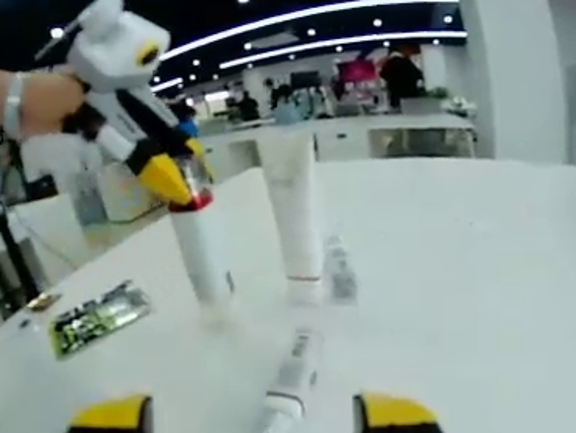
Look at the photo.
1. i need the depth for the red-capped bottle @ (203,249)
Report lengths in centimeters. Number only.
29.2
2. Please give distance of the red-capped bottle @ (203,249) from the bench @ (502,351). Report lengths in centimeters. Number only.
29.6
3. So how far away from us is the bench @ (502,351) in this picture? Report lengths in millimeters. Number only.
232
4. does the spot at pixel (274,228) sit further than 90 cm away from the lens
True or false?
false
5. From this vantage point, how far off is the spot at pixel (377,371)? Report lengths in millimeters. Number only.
247
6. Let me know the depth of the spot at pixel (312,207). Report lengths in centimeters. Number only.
32.8
